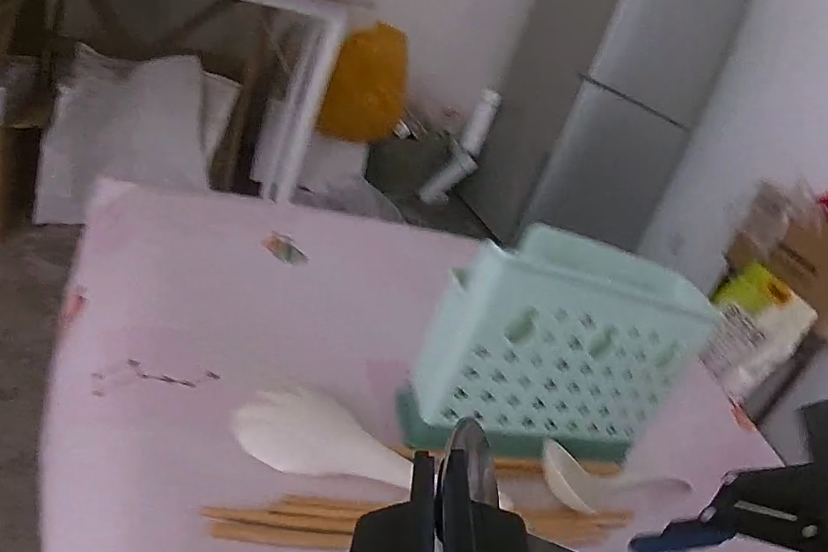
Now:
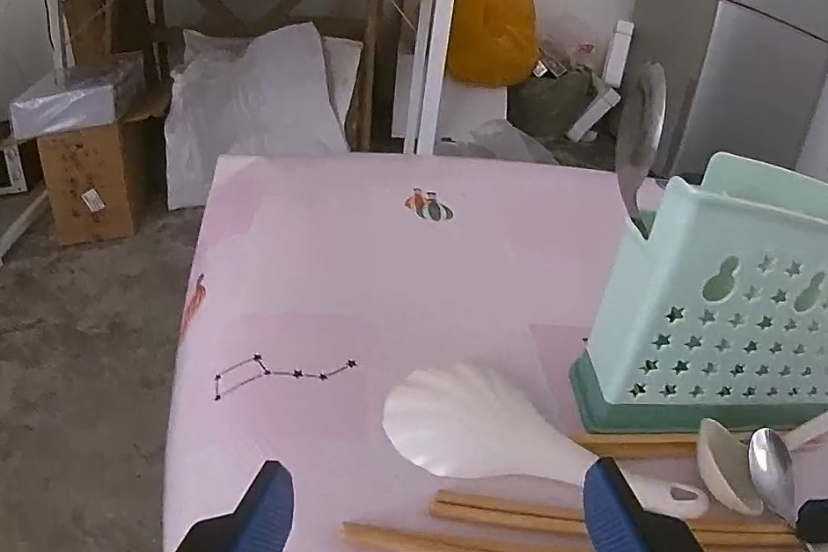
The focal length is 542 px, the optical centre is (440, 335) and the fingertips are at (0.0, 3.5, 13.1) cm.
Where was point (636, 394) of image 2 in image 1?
[449, 417]
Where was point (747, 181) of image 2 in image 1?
[558, 249]
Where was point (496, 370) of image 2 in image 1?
[329, 394]
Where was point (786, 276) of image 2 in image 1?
[581, 327]
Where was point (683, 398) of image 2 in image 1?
[490, 424]
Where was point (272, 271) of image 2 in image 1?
[145, 289]
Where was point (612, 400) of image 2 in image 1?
[429, 421]
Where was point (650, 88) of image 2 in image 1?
[505, 157]
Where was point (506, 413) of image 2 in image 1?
[338, 427]
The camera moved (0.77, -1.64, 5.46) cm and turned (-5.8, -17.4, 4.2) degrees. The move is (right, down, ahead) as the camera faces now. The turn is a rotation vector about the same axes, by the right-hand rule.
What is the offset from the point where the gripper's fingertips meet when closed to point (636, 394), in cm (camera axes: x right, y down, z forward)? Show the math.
Same point in image 1: (449, 417)
Lens distortion: too large to triangulate
Estimated depth ~ 26.1 cm
Right of the camera ~ 9.9 cm
Down from the camera ~ 3.0 cm
From the fingertips = (right, down, depth) - fingertips = (9.9, 3.0, 26.1) - (0.0, 3.5, 13.1) = (9.9, -0.5, 13.0) cm
Between the fingers? no
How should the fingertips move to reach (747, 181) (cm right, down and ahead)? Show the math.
Same point in image 1: (558, 249)
Lens distortion: too large to triangulate
Estimated depth ~ 24.6 cm
Right of the camera ~ 16.3 cm
Down from the camera ~ -8.1 cm
From the fingertips = (right, down, depth) - fingertips = (16.3, -8.1, 24.6) - (0.0, 3.5, 13.1) = (16.3, -11.6, 11.5) cm
Between the fingers? no
